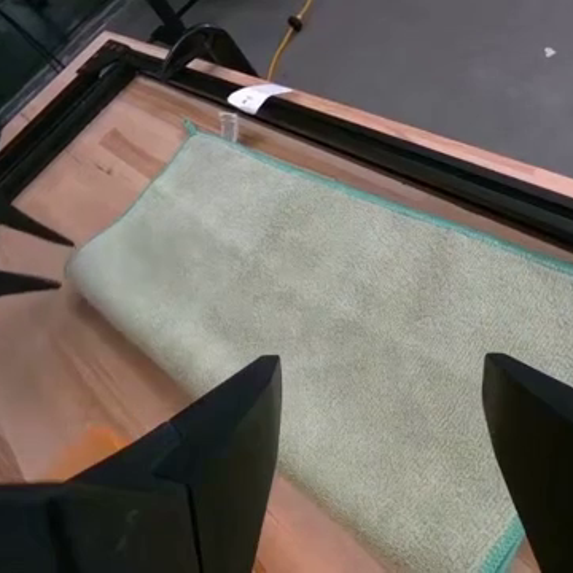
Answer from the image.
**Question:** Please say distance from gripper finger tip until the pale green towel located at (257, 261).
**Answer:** 28cm.

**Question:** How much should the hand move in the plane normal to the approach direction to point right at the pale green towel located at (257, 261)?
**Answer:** Left 7cm, down 6cm.

